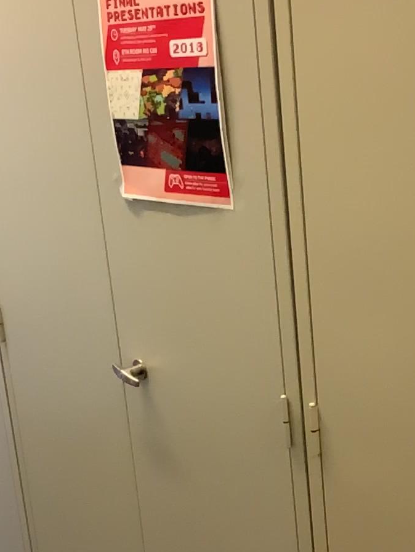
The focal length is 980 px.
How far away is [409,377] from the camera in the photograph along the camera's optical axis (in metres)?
1.38

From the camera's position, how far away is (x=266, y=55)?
144 centimetres

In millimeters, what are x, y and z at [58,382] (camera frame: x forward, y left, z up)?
(2166, 327, -233)

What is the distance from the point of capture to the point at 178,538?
6.40ft

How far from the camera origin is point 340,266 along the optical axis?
4.68 feet

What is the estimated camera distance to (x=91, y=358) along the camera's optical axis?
2036mm

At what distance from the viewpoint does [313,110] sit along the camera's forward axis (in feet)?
4.56

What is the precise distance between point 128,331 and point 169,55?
0.57 m

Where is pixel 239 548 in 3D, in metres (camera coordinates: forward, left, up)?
(1.80, -0.06, -0.50)

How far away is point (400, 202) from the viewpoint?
1316 millimetres

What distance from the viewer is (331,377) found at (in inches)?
59.0

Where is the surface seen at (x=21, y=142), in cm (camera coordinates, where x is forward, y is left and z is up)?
(204, 38, 28)

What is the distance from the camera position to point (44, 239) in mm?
2063
